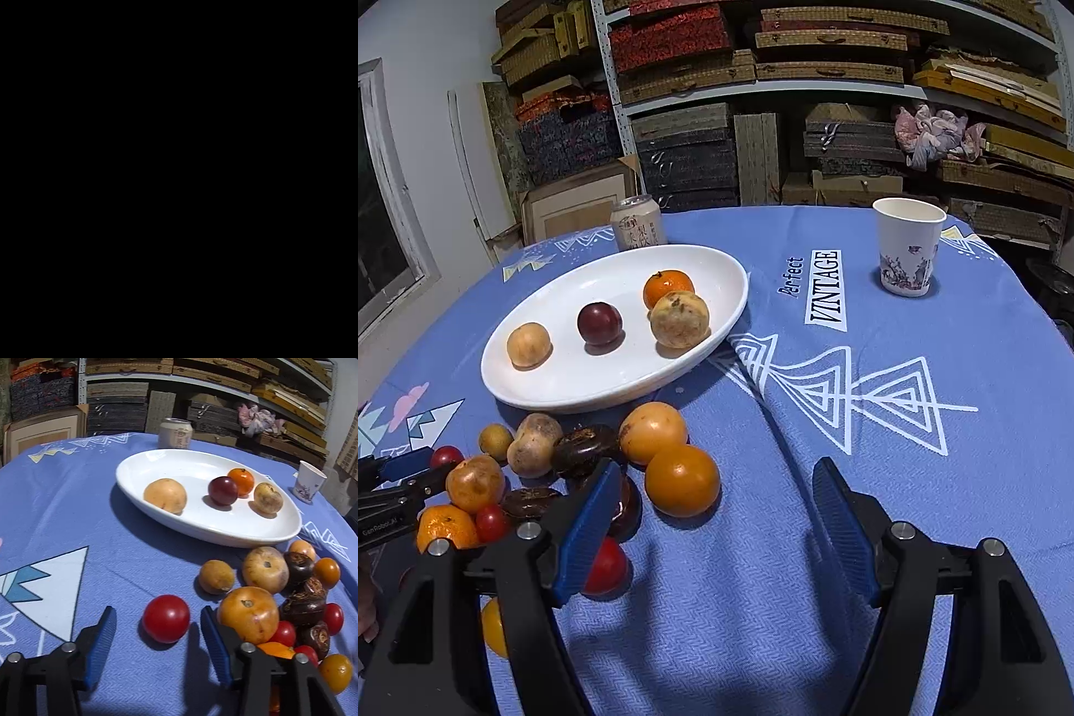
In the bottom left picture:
(1) Tell me which of the drink can near (175, 432) and the red tomato near (166, 618) sits nearer to the lens.
A) the red tomato
B) the drink can
Solution: A
(2) Is the red tomato near (166, 618)'s width under 0.04 m?
A) No
B) Yes
Solution: B
(3) Tell me the distance between the camera and the dark red plum near (223, 490).
A) 0.304 m
B) 0.206 m
Solution: B
(4) Determine the distance from the white oval plate near (191, 460) to the paper cup near (308, 485).
A) 0.515 m
B) 0.271 m
C) 1.852 m
D) 0.976 m
Solution: B
